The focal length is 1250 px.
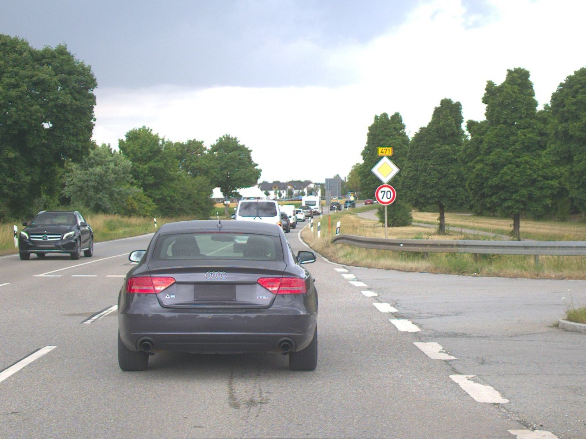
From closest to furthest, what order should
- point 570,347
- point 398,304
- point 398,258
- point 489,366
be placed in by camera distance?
point 489,366
point 570,347
point 398,304
point 398,258

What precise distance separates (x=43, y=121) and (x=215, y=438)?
52850 millimetres

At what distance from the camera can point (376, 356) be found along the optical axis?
12975 millimetres

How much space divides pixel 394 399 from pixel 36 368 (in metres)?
3.73

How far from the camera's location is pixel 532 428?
8.78m

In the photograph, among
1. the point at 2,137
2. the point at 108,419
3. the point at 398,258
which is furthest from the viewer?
the point at 2,137

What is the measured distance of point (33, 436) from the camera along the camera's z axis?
8337 mm

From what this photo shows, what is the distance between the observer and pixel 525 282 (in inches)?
1012

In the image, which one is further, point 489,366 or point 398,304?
point 398,304

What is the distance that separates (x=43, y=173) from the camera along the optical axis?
2420 inches

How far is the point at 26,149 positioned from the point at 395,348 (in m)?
48.6

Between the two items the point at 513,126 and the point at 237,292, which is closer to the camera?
the point at 237,292

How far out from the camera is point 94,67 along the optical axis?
63.1 metres

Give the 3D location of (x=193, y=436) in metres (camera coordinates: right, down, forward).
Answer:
(-0.66, 1.44, 8.36)

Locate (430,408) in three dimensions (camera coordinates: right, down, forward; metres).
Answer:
(1.04, 1.42, 9.52)

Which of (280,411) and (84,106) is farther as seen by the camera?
(84,106)

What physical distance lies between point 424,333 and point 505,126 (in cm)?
6016

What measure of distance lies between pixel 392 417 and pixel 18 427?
2655 mm

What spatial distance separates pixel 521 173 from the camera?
2855 inches

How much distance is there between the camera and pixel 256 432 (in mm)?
8568

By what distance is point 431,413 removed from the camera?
9369mm

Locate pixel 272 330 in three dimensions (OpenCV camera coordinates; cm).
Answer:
(-17, 92, 1043)

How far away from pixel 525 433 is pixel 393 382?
2.50 m
